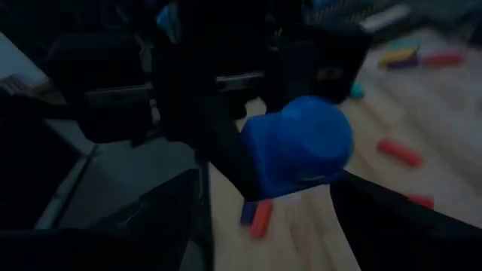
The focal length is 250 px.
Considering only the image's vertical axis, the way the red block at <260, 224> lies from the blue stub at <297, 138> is down.
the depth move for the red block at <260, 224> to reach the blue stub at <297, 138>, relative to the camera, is closer
